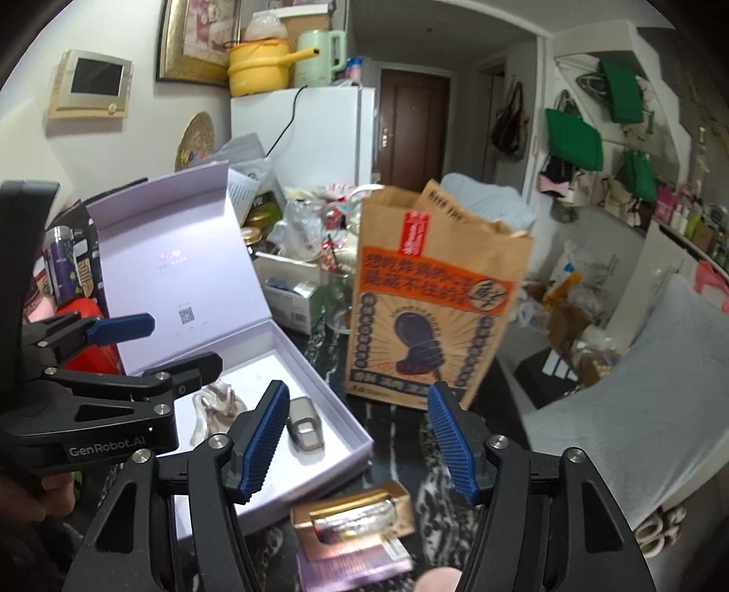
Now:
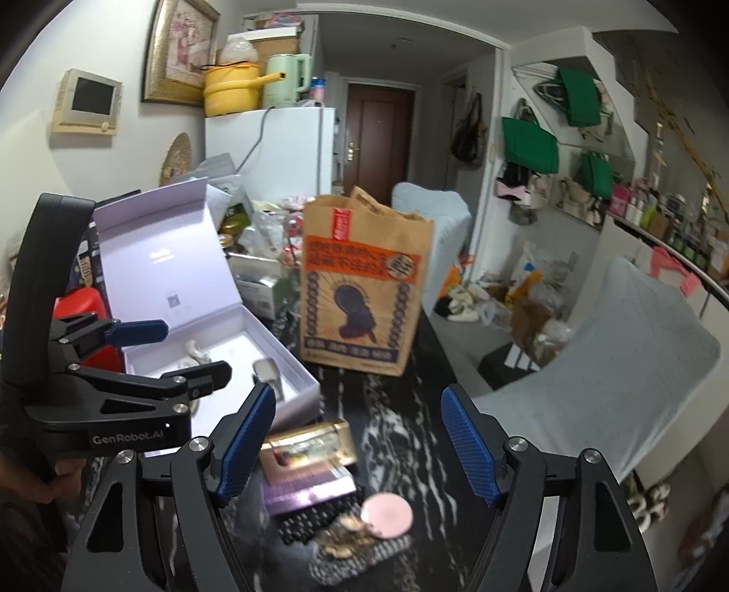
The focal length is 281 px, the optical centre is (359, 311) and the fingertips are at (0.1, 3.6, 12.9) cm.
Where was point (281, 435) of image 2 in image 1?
[325, 505]
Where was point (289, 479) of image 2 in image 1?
[332, 555]
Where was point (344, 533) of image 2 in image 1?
out of view
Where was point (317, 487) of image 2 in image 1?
[368, 569]
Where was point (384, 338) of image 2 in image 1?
[451, 377]
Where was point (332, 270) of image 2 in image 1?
[396, 293]
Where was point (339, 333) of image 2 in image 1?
[396, 367]
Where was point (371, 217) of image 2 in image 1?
[457, 228]
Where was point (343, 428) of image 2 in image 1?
[402, 500]
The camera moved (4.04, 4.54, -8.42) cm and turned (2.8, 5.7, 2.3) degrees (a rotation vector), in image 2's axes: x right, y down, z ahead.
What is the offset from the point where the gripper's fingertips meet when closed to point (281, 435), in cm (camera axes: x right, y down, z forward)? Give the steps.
Match in image 1: (325, 505)
Lens distortion: too large to triangulate
Estimated depth ≈ 26.6 cm
Right of the camera ≈ -8.1 cm
Down from the camera ≈ 13.0 cm
From the fingertips = (right, down, depth) − fingertips = (-8.1, 13.0, 26.6) − (0.1, 3.6, 12.9) = (-8.2, 9.4, 13.7) cm
Would the fingertips close on that exact spot? no
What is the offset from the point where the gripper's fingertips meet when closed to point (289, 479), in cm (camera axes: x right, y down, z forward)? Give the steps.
Match in image 1: (332, 555)
Lens distortion: too large to triangulate
Estimated depth ≈ 24.2 cm
Right of the camera ≈ -7.1 cm
Down from the camera ≈ 17.1 cm
From the fingertips = (right, down, depth) − fingertips = (-7.1, 17.1, 24.2) − (0.1, 3.6, 12.9) = (-7.2, 13.5, 11.3) cm
Would the fingertips close on that exact spot? no
